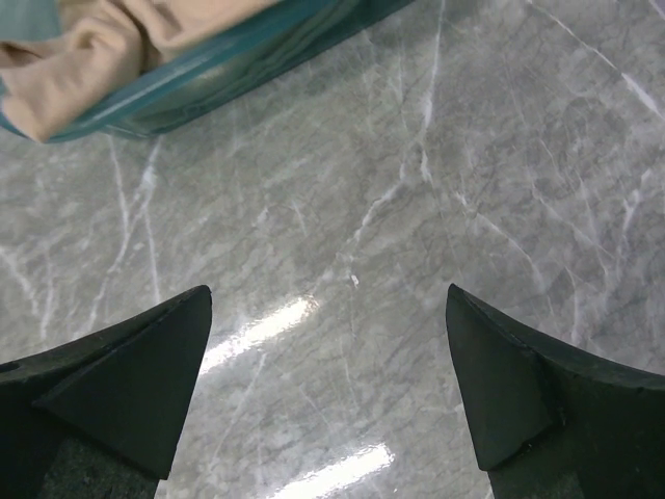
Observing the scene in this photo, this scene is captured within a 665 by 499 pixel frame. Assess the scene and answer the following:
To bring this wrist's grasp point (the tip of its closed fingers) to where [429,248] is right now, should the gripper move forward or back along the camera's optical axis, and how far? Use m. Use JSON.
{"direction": "forward", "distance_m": 0.127}

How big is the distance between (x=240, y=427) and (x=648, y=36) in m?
0.380

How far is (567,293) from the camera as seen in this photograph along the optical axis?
256 mm

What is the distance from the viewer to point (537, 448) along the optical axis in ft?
0.260

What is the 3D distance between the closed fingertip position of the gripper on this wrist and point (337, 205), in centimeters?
15.1

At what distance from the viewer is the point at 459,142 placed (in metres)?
0.280

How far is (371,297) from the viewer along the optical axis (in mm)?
281

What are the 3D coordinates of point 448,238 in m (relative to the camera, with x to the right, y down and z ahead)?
(0.072, -0.006, 0.275)

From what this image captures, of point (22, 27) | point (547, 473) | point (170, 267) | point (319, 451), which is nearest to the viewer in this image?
point (547, 473)

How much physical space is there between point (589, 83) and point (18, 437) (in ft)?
1.073

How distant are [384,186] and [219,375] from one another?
0.593 ft

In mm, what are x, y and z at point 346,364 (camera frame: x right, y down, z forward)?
(4, 80, 279)

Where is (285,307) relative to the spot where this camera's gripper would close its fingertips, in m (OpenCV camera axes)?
(-0.034, 0.024, 0.143)

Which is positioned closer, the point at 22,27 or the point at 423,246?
the point at 423,246

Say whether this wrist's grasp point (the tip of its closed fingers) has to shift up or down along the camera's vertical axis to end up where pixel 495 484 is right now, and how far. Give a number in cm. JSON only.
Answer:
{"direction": "down", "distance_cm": 4.1}

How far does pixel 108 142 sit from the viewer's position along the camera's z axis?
337mm

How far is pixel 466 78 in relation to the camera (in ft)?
0.932

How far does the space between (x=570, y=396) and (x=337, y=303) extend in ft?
0.727

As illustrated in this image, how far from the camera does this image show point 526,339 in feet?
0.308

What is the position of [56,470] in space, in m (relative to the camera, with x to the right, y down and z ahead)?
(-0.050, 0.039, 0.071)

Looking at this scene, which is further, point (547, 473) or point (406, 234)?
point (406, 234)

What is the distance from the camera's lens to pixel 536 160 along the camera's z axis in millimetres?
269

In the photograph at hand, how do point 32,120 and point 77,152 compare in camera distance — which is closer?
point 32,120

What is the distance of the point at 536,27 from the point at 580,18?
0.028 meters

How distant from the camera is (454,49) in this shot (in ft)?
0.944

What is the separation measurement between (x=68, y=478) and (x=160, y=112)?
0.906 feet

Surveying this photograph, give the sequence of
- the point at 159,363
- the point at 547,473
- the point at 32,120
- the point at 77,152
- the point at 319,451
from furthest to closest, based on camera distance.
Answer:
the point at 77,152
the point at 319,451
the point at 32,120
the point at 159,363
the point at 547,473
